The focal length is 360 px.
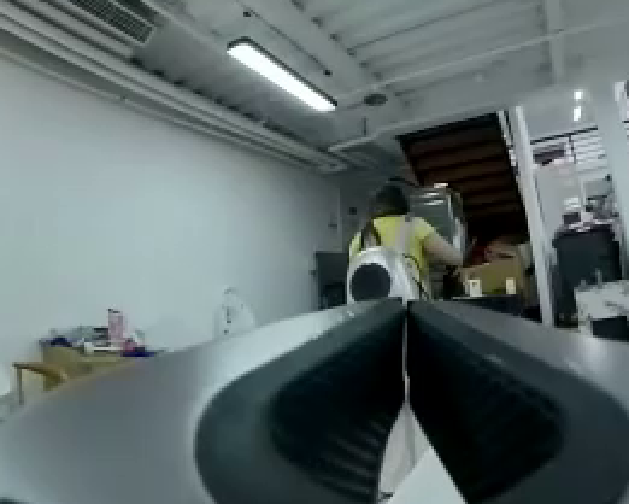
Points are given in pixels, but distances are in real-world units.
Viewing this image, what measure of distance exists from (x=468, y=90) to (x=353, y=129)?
1.501 metres

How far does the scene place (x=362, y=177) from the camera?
5468 millimetres

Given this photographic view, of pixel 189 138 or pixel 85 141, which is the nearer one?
pixel 85 141

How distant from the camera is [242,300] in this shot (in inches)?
157.05

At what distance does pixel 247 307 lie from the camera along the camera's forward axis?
3995 mm

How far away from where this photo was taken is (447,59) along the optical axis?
276.0 cm

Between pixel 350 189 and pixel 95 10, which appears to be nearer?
pixel 95 10

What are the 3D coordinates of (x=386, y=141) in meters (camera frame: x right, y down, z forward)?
(0.874, -1.346, 4.310)

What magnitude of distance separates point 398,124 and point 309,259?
216.3cm

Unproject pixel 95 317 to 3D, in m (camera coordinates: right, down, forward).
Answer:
(-1.668, 0.573, 2.831)

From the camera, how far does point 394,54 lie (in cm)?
273.1

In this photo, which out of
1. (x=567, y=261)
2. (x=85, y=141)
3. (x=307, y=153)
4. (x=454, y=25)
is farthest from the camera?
(x=307, y=153)

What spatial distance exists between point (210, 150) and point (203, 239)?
2.970 ft

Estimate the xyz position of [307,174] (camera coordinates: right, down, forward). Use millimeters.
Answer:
(-118, -1037, 5001)

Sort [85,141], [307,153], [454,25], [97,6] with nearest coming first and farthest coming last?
[97,6]
[454,25]
[85,141]
[307,153]

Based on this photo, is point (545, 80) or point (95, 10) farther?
point (545, 80)

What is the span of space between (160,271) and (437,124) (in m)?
3.159

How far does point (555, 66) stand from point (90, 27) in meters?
3.793

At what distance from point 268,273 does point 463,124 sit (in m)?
2.906

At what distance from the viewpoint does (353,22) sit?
232.8 cm

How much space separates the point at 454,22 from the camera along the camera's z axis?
7.345 feet

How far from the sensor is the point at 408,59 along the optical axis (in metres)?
2.793

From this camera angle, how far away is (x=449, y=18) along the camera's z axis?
7.182ft
